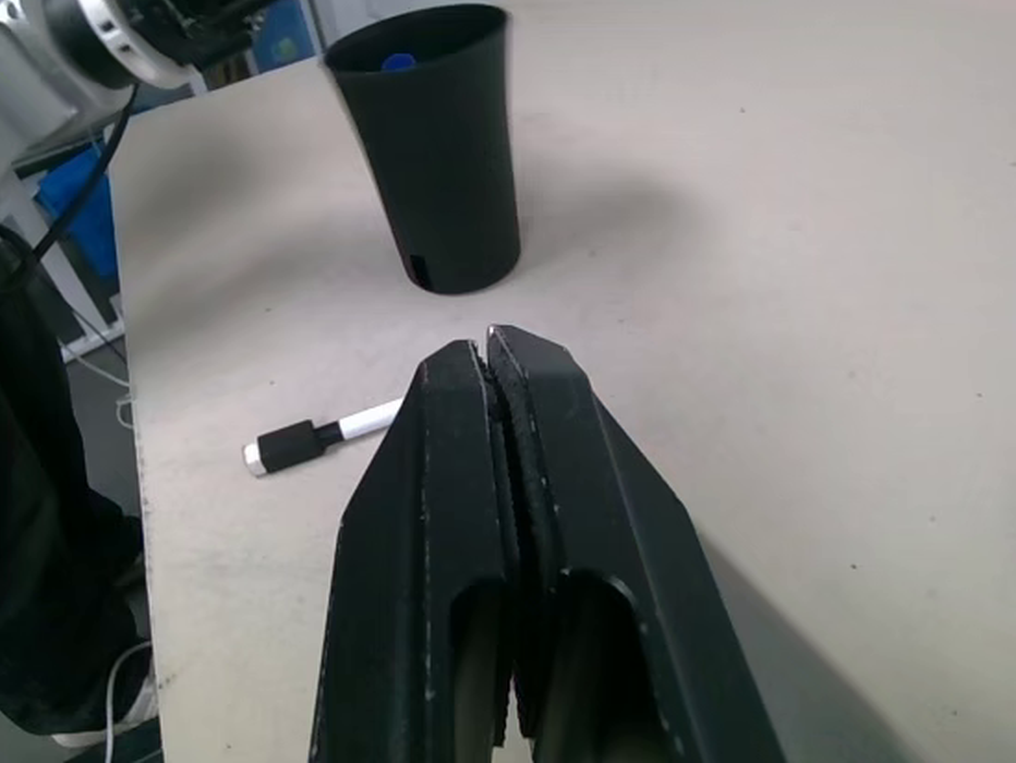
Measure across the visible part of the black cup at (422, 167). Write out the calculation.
Real size ≈ 13.1 cm
Edge pixels: (414, 11), (430, 290)
Size in pixels = √((430 − 414)² + (290 − 11)²) = 279 px
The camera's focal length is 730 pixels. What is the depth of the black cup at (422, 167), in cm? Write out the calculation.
Depth = focal length × real size ÷ size in pixels = 730 × 13.1 ÷ 279 = 34.3 cm
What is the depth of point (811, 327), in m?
0.280
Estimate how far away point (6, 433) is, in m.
0.751
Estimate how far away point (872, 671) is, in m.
0.182
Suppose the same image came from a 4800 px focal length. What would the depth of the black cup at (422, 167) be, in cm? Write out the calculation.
Depth = focal length × real size ÷ size in pixels = 4800 × 13.1 ÷ 279 = 225.4 cm
